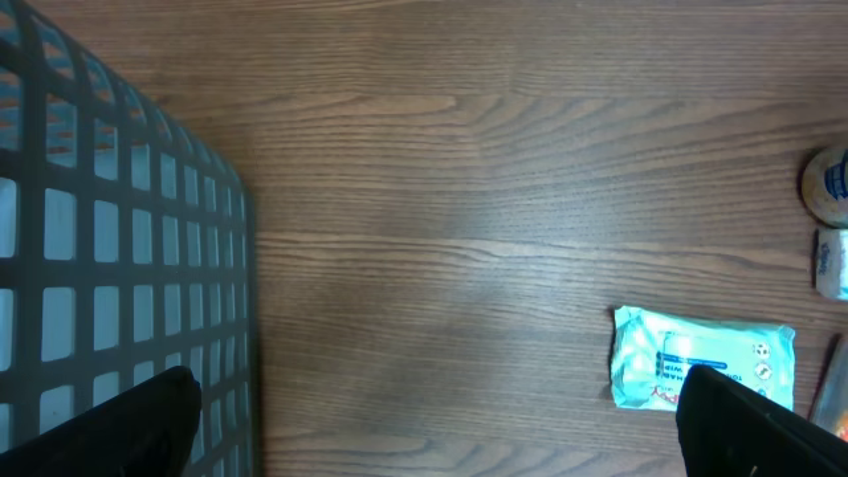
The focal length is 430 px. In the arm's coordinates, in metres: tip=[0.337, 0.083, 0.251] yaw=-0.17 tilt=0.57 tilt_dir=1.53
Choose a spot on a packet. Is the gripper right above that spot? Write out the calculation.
Packet: pixel (667, 343)
Where the gripper would land: (451, 315)
Offset right in the image ≈ 0.158 m
Offset up in the image ≈ -0.016 m
Image right, in the arm's axes = (cos(yaw), sin(yaw)) = (cos(-0.17), sin(-0.17)) = (0.986, -0.169)
Image up, in the arm's axes = (-sin(yaw), cos(yaw)) = (0.169, 0.986)
Move = offset right × image right + offset up × image up = 0.158 × (0.986, -0.169) + (-0.016) × (0.169, 0.986) = (0.153, -0.042) m
Goal = tip + move = (0.337, 0.083) + (0.153, -0.042) = (0.490, 0.041) m
Length of the move = √(0.153² + (-0.042)²) = 0.159 m
Lined up (within 0.02 m)? 0.159 ≥ 0.02, so no
